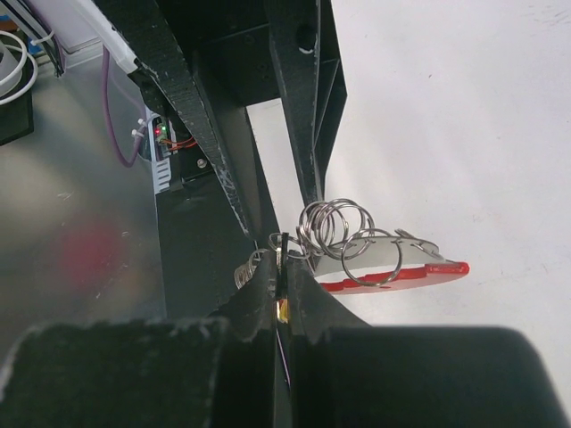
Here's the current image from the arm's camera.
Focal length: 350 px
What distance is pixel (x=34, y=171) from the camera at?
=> About 57.6 cm
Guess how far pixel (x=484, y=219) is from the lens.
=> About 40.5 cm
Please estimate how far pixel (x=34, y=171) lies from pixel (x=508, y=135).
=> About 71.8 cm
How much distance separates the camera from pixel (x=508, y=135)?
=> About 44.1 cm
